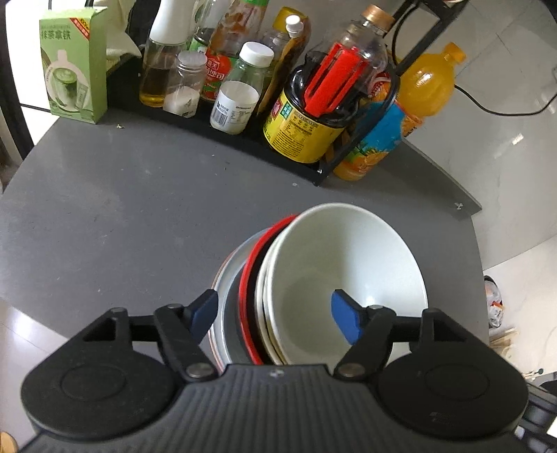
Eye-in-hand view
nearest pick (the pale plate at (229, 272), the yellow-labelled dark sauce bottle at (303, 129)) - the pale plate
camera-to-surface at (171, 162) distance - 305 millimeters
the white top bowl at (344, 265) depth value - 234 millimeters
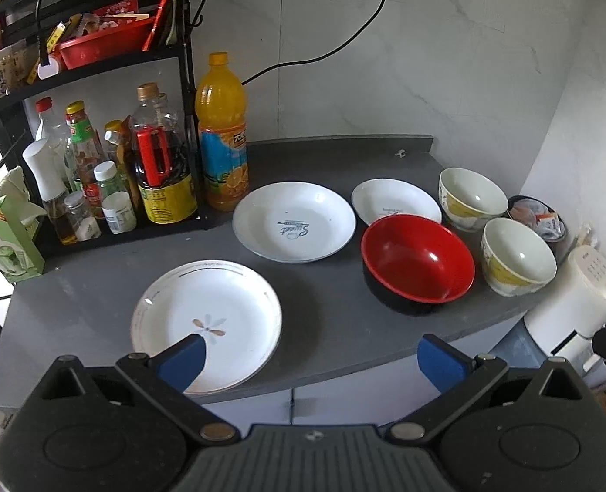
nearest pick (the grey counter at (338, 322), the surface at (288, 141)) - the grey counter at (338, 322)
camera-to-surface at (49, 279) distance - 457 millimeters
the surface at (90, 402) depth value - 59 millimeters
